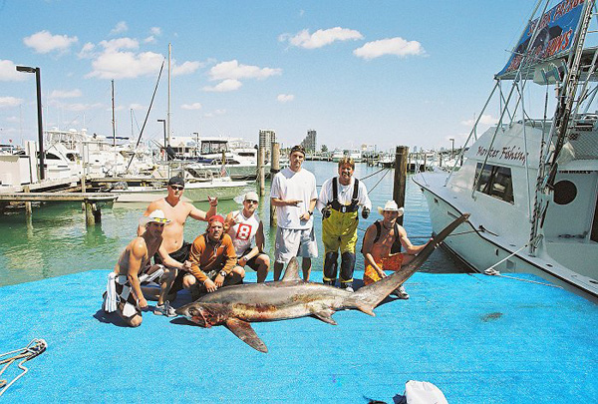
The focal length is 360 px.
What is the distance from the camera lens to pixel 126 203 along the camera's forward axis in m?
18.8

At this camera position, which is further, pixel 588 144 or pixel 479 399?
pixel 588 144

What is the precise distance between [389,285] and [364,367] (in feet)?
4.94

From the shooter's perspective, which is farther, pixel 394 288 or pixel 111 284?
pixel 394 288

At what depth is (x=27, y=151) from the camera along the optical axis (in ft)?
59.8

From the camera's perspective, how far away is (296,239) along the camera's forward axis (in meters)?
5.04

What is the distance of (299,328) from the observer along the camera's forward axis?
389 cm

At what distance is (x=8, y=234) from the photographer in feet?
43.0

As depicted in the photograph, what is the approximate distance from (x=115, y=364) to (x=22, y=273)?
837 cm

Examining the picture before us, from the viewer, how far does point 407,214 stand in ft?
59.5

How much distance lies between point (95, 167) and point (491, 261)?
28034mm

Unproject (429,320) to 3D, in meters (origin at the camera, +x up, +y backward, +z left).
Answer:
(-1.35, -4.16, -1.49)

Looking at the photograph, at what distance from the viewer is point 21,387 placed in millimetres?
2877

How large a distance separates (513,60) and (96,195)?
561 inches

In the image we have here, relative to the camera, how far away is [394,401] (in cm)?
283

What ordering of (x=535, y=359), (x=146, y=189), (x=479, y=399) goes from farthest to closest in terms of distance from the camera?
1. (x=146, y=189)
2. (x=535, y=359)
3. (x=479, y=399)

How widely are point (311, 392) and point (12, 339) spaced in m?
2.98

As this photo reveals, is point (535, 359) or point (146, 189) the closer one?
point (535, 359)

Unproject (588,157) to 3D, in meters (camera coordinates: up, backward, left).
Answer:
(0.80, -6.46, -5.13)

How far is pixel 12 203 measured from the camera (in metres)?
16.6

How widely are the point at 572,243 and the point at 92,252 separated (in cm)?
1242

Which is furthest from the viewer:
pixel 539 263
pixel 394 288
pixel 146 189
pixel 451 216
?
pixel 146 189

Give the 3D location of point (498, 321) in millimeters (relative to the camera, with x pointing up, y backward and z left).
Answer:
(-1371, -4176, -2290)
